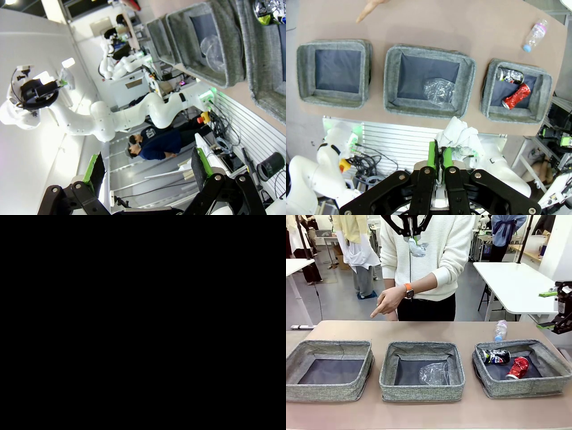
range to the spot at pixel (x=436, y=23) ... 50 cm
range to the spot at pixel (x=403, y=160) ... 91 cm
range to the white paper wad at (x=458, y=133) ... 15 cm
range to the spot at pixel (x=465, y=36) ... 52 cm
range to the spot at pixel (x=453, y=130) ... 15 cm
range to the spot at pixel (x=354, y=102) ... 55 cm
